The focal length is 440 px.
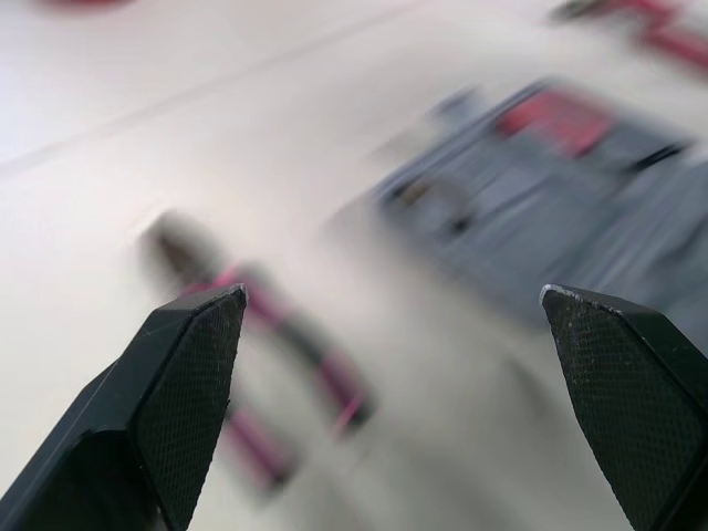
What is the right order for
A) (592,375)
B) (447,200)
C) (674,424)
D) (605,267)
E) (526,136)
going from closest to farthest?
(674,424)
(592,375)
(605,267)
(447,200)
(526,136)

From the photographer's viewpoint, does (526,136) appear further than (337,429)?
Yes

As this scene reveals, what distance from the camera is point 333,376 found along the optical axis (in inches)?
7.20

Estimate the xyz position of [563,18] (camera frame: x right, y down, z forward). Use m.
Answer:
(0.218, -0.253, 0.446)

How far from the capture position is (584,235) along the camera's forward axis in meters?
0.24

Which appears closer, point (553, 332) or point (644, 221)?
point (553, 332)

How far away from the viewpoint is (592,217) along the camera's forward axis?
250mm

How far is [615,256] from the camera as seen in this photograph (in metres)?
0.22

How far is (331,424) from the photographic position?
0.556 feet

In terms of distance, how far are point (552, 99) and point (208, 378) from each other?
322 millimetres

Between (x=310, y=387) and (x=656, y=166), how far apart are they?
25.4 centimetres

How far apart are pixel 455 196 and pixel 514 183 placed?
0.139 feet

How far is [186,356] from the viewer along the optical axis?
0.226 ft

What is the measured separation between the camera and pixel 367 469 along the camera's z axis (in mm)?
156

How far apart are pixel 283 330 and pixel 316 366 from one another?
0.077 ft

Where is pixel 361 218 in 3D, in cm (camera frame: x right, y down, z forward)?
(0.4, -2.5, 24.5)

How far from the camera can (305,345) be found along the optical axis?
0.19m

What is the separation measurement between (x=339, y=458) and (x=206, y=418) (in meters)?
0.10

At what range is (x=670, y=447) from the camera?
0.06 meters

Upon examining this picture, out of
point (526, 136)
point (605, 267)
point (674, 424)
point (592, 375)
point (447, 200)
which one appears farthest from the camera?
point (526, 136)

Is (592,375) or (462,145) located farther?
(462,145)

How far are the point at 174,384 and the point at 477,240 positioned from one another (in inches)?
7.72

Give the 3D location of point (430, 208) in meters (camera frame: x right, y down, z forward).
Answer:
(0.044, -0.031, 0.247)
